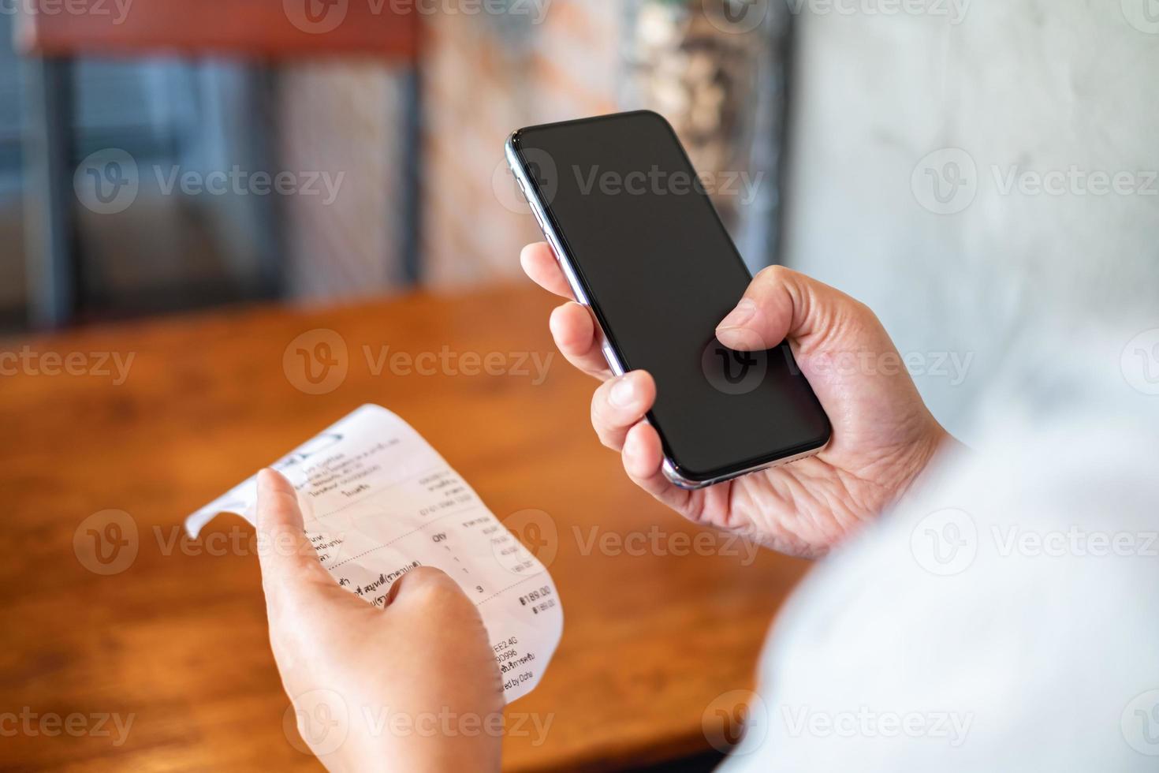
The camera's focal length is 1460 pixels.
<question>Compute the depth of the smartphone at (663,291) in camera coordinates. Give it in cm.</question>
<answer>53.4</answer>
<question>So is pixel (1037,508) further from the camera than 70cm, would you say? Answer yes or no.</question>
<answer>No.</answer>
<question>Q: distance between the paper receipt at (411,530) and the smartphone at (663,291)? Give it in cm.</question>
<answer>12.6</answer>
